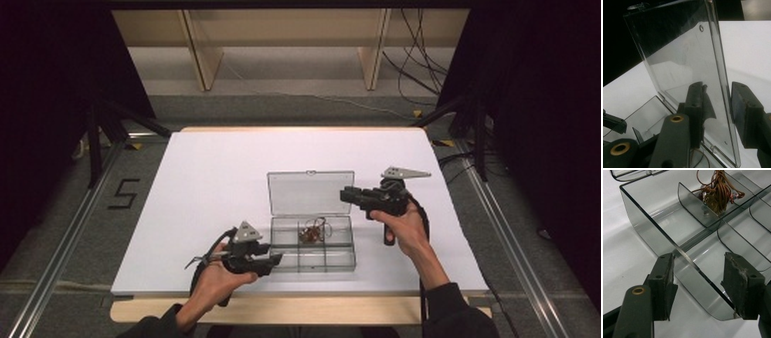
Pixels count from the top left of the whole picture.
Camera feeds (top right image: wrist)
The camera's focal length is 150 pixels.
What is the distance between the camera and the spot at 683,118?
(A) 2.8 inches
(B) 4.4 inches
(A)
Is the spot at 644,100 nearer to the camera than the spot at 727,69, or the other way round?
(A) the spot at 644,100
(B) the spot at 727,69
(B)
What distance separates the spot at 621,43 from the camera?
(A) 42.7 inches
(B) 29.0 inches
(B)
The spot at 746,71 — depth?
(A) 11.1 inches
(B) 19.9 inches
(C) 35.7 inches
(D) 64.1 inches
(A)
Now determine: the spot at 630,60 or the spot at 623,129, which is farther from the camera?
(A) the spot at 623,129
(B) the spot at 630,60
(B)
